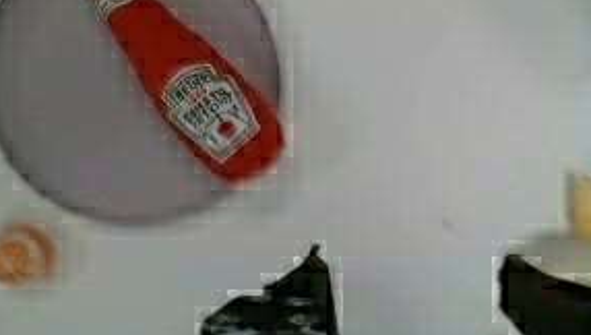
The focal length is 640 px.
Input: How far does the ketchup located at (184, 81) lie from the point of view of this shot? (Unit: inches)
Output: Roughly 19.1 in from the viewpoint.
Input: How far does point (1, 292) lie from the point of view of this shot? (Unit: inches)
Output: Roughly 21.1 in from the viewpoint.
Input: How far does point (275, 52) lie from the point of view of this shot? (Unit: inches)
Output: Roughly 21.6 in from the viewpoint.
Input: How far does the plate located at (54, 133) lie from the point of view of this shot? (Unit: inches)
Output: Roughly 20.8 in from the viewpoint.
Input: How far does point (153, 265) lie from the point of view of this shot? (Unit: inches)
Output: Roughly 21.4 in from the viewpoint.
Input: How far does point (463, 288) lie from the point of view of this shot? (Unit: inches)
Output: Roughly 21.7 in from the viewpoint.
